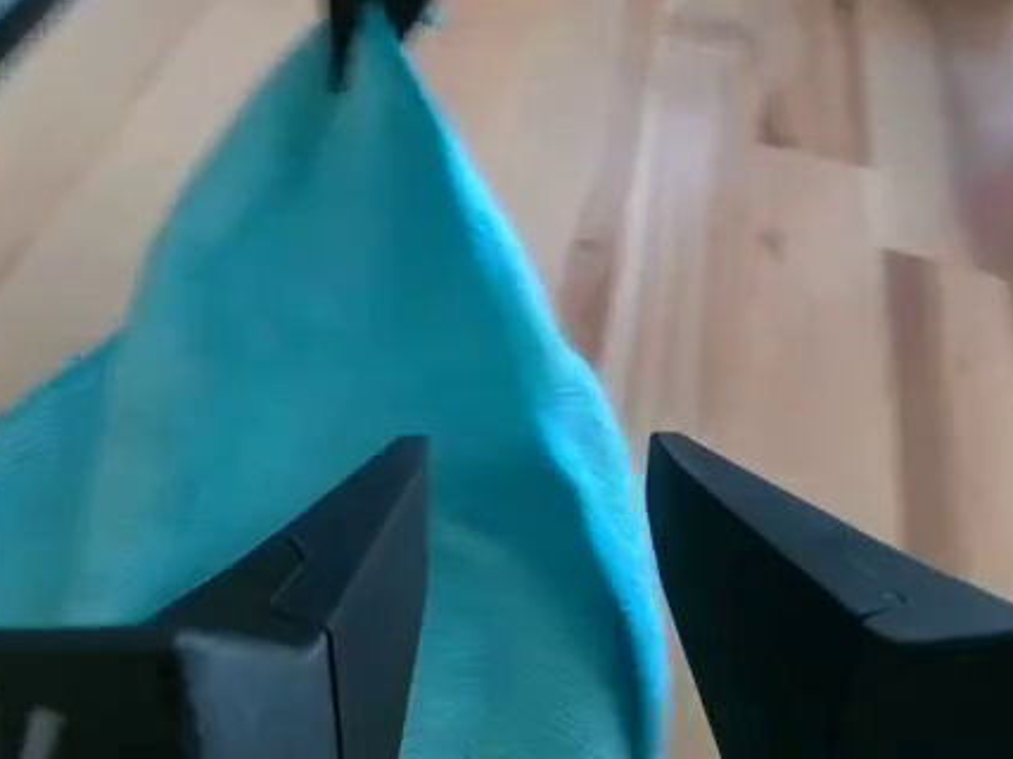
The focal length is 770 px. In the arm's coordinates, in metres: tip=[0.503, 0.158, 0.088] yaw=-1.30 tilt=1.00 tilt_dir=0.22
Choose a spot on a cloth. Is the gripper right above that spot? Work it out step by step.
Cloth: at (532, 532)
Going straight down, the gripper lands at: (489, 629)
Gap right in the image ~ 0.010 m
Gap up in the image ~ 0.020 m
Image right, in the arm's axes = (cos(yaw), sin(yaw)) = (cos(-1.30), sin(-1.30)) = (0.267, -0.964)
Image up, in the arm's axes = (-sin(yaw), cos(yaw)) = (0.964, 0.267)
Move = gap right * image right + gap up * image up = 0.010 * (0.267, -0.964) + 0.020 * (0.964, 0.267) = (0.022, -0.004) m
New position = tip + move = (0.503, 0.158) + (0.022, -0.004) = (0.525, 0.154) m
Distance to move = sqrt(0.022**2 + (-0.004)**2) = 0.022 m
Lined up (within 0.02 m)? 0.022 >= 0.02, so no
